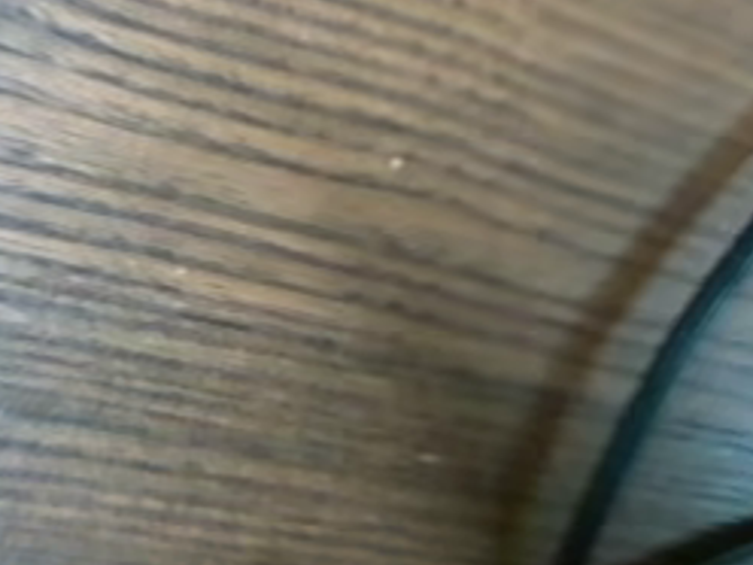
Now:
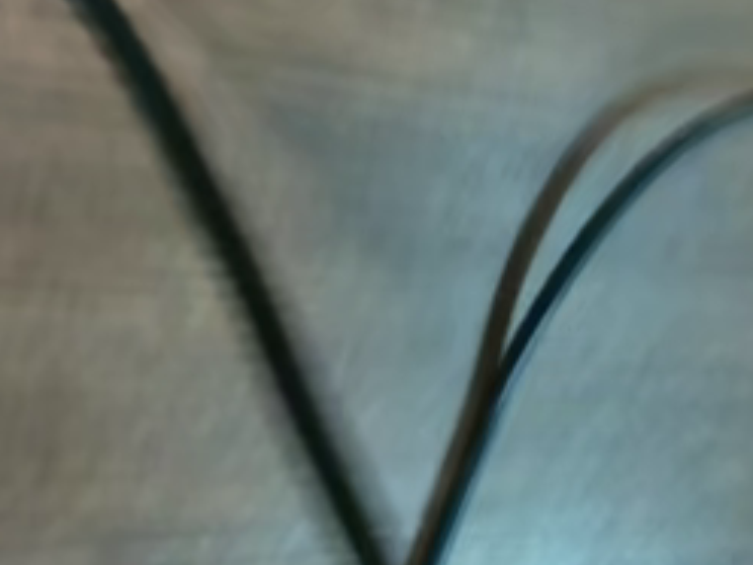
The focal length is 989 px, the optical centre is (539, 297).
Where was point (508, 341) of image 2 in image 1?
out of view
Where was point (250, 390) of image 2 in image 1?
out of view
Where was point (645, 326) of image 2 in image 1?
out of view
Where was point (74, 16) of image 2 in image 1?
out of view
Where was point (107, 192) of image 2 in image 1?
out of view
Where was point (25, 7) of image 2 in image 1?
out of view
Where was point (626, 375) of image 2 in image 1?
out of view
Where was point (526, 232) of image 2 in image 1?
out of view
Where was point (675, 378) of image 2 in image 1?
out of view
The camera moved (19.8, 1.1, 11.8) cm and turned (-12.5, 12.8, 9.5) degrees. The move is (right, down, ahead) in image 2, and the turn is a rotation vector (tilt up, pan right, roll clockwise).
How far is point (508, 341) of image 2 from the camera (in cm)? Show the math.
In image 1: out of view, so can't triangulate
Estimated depth ≈ 14.7 cm
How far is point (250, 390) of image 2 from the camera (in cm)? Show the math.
In image 1: out of view, so can't triangulate
Estimated depth ≈ 12.7 cm
